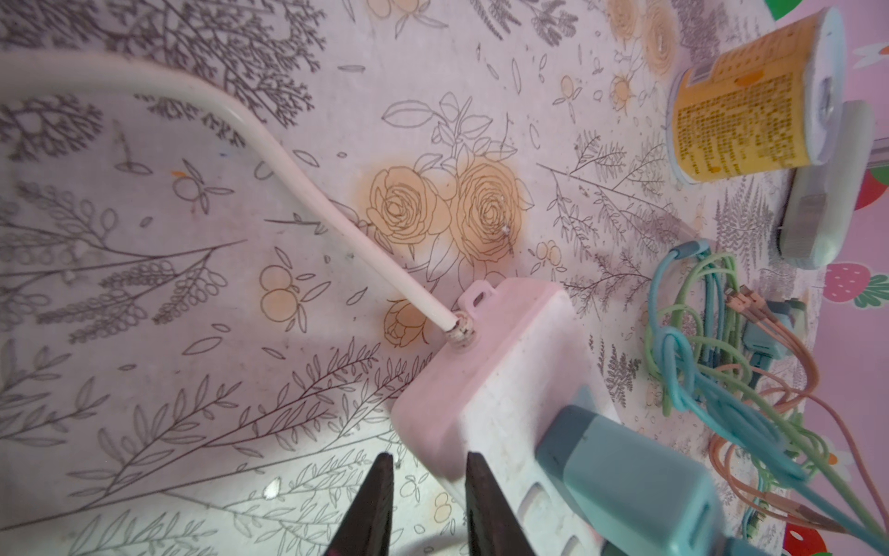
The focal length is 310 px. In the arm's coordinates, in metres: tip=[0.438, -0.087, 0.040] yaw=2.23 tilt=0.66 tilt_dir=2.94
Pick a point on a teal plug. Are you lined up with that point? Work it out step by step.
Teal plug: at (643, 493)
Where the gripper would land if lowered vertically: (426, 469)
Gap right in the image ≈ 0.050 m
Gap up in the image ≈ -0.002 m
Image right, in the arm's axes = (cos(yaw), sin(yaw)) = (cos(2.23), sin(2.23)) = (-0.612, 0.790)
Image up, in the arm's axes = (-sin(yaw), cos(yaw)) = (-0.790, -0.612)
Move = gap right × image right + gap up × image up = 0.050 × (-0.612, 0.790) + (-0.002) × (-0.790, -0.612) = (-0.029, 0.041) m
Target = tip + move = (0.438, -0.087) + (-0.029, 0.041) = (0.409, -0.046) m
Length of the move = √((-0.029)² + 0.041²) = 0.050 m
Lined up (within 0.02 m)? 0.050 ≥ 0.02, so no
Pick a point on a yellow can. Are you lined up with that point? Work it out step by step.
Yellow can: at (754, 105)
Where the gripper would land if lowered vertically: (426, 469)
Gap right in the image ≈ 0.197 m
Gap up in the image ≈ 0.142 m
Image right, in the arm's axes = (cos(yaw), sin(yaw)) = (cos(2.23), sin(2.23)) = (-0.612, 0.790)
Image up, in the arm's axes = (-sin(yaw), cos(yaw)) = (-0.790, -0.612)
Move = gap right × image right + gap up × image up = 0.197 × (-0.612, 0.790) + 0.142 × (-0.790, -0.612) = (-0.233, 0.069) m
Target = tip + move = (0.438, -0.087) + (-0.233, 0.069) = (0.205, -0.018) m
Length of the move = √((-0.233)² + 0.069²) = 0.243 m
Lined up (within 0.02 m)? 0.243 ≥ 0.02, so no
